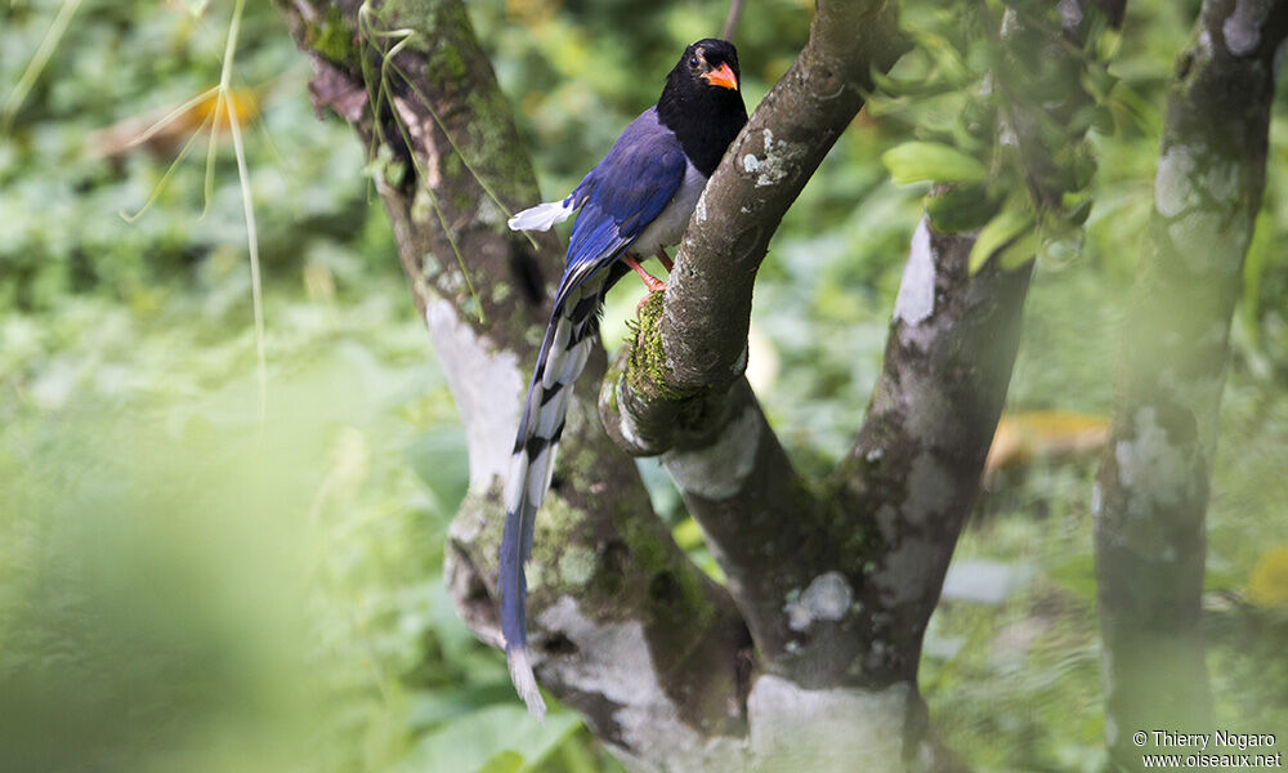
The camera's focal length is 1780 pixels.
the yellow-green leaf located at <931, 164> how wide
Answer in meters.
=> 0.030
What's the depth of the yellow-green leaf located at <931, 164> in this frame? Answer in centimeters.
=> 135.0
